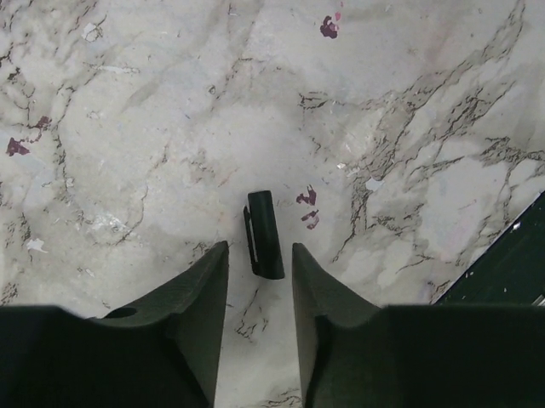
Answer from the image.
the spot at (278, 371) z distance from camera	0.181m
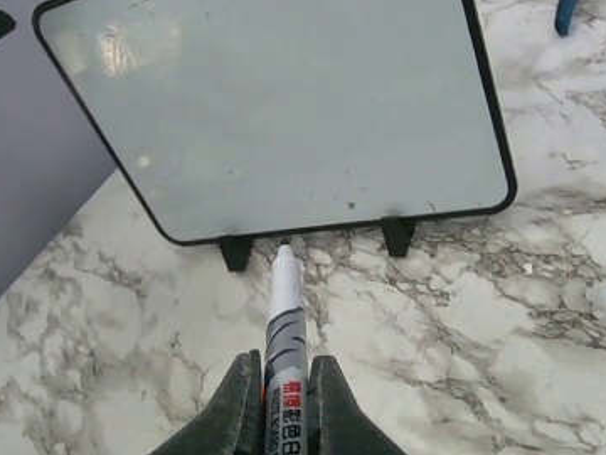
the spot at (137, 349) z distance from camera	0.544m
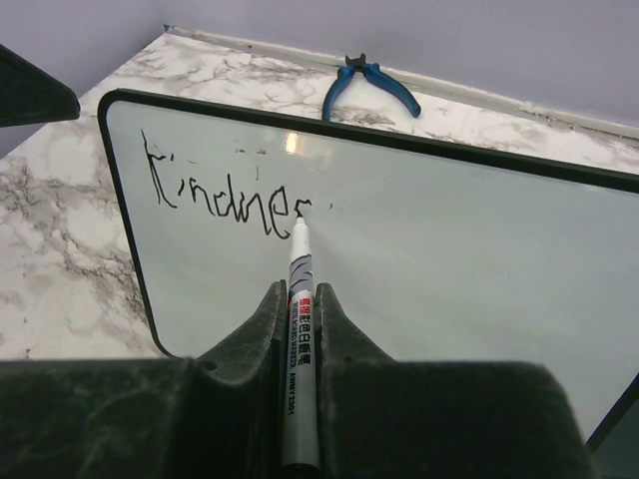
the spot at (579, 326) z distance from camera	0.176m
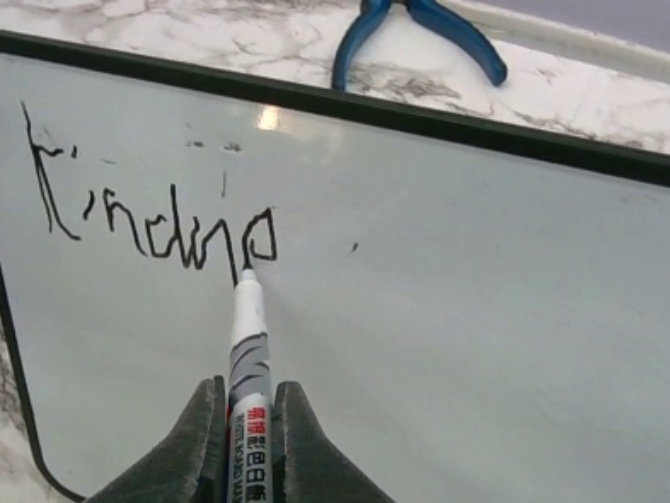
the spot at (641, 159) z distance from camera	0.151m
